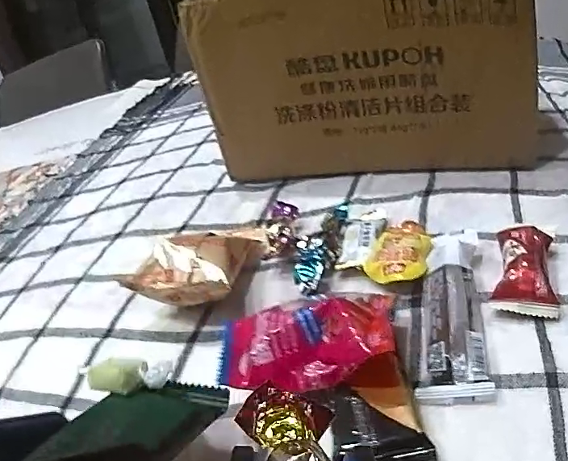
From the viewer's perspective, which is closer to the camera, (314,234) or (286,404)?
(286,404)

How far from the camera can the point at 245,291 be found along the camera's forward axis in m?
0.280

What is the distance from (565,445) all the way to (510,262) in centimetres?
9.7

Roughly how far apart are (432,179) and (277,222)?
0.384 feet

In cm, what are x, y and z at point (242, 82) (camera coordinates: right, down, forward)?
(-2.9, -10.5, 33.9)

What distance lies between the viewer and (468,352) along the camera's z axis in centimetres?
19.1

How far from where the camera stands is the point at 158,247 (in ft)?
0.883

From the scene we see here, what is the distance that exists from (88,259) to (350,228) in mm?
202

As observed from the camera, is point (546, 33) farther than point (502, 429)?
Yes

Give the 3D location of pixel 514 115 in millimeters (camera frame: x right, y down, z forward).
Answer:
(152, -83, 304)

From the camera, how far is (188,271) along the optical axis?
0.252 meters

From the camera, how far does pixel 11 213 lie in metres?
0.506

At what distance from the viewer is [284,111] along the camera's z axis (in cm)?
34.6

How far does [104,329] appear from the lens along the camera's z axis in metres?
0.283

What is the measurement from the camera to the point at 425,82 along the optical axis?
308 millimetres

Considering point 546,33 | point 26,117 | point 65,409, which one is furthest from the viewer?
point 546,33

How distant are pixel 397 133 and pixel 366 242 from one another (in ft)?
0.333

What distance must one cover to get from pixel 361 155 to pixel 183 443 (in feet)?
0.824

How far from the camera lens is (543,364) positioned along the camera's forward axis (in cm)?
19.1

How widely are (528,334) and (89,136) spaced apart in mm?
631

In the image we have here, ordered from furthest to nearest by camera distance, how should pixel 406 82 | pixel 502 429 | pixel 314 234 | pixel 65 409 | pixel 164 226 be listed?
pixel 164 226 → pixel 406 82 → pixel 314 234 → pixel 65 409 → pixel 502 429

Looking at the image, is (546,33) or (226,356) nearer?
(226,356)

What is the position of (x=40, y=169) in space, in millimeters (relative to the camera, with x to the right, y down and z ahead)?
(-325, -94, 614)
